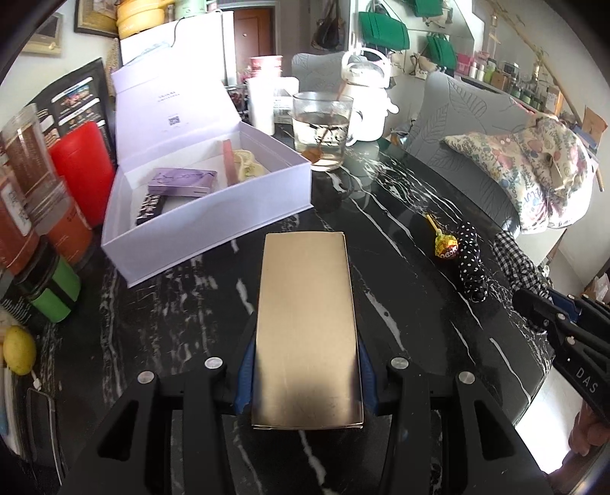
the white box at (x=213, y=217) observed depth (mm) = 203
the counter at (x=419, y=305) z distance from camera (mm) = 183
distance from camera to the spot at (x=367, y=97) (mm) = 343
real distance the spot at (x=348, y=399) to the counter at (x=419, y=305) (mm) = 132
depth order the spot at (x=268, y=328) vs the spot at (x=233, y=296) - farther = spot at (x=233, y=296)
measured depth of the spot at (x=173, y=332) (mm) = 163
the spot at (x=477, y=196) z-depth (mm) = 403
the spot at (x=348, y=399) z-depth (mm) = 81
